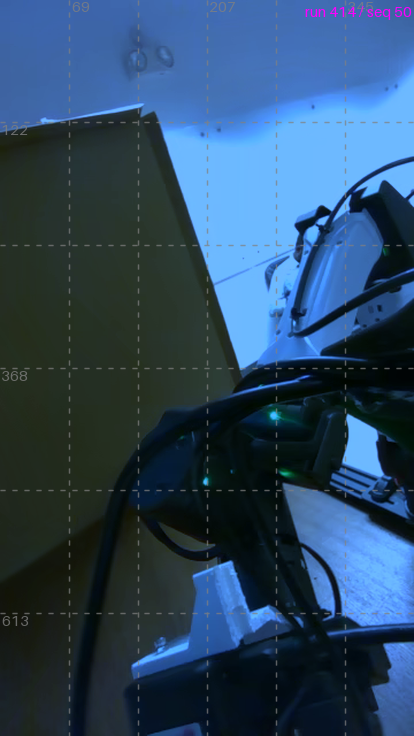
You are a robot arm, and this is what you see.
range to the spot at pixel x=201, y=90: 2.6 m
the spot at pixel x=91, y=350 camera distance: 0.8 m
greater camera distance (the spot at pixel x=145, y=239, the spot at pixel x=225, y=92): the spot at pixel x=225, y=92
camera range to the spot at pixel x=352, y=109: 3.2 m
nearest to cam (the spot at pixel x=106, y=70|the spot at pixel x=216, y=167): the spot at pixel x=106, y=70
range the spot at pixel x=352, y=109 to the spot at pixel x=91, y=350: 3.6 m
